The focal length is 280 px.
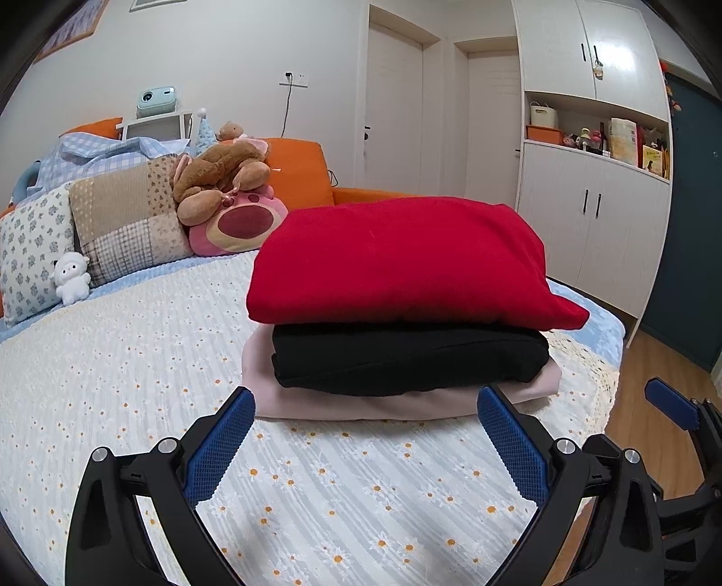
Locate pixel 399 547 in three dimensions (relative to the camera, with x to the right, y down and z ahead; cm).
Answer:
(2.4, 15.8, 13.3)

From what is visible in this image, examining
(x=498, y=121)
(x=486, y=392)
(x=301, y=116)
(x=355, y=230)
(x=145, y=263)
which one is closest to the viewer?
(x=486, y=392)

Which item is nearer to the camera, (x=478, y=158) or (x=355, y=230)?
(x=355, y=230)

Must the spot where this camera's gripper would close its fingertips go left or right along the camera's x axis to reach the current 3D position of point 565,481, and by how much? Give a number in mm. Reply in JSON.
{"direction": "right", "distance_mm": 55}

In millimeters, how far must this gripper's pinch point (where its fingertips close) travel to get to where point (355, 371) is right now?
61

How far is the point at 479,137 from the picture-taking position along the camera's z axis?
1.846m

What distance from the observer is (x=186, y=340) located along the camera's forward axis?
33.1cm

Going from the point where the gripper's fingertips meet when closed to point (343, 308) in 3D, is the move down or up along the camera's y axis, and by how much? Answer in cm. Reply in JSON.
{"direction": "up", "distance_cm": 3.6}

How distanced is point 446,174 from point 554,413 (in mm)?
2180

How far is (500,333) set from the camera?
0.657 ft

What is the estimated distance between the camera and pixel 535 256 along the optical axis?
0.856ft

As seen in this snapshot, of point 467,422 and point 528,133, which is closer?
point 467,422

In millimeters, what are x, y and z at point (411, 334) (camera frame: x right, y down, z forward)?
(35, 17, 200)

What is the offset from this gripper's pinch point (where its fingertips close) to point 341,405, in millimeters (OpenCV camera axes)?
(-19, 45, 93)

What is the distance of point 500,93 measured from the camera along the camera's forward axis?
4.909ft

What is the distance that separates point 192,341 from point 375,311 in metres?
0.280

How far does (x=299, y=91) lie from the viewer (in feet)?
3.624

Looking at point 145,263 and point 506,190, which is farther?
point 506,190

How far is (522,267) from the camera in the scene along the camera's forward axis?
0.218 meters

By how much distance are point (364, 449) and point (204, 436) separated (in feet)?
0.543

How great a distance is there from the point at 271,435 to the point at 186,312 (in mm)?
304

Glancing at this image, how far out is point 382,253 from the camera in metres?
0.214

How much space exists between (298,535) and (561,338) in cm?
40.5

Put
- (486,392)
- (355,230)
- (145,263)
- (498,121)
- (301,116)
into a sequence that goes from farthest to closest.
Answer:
(498,121), (301,116), (145,263), (355,230), (486,392)

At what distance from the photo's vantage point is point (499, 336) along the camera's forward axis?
0.199 meters

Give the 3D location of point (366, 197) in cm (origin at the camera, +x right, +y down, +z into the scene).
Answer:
(1.1, -43.2, 100.5)

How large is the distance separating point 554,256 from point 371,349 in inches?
64.81
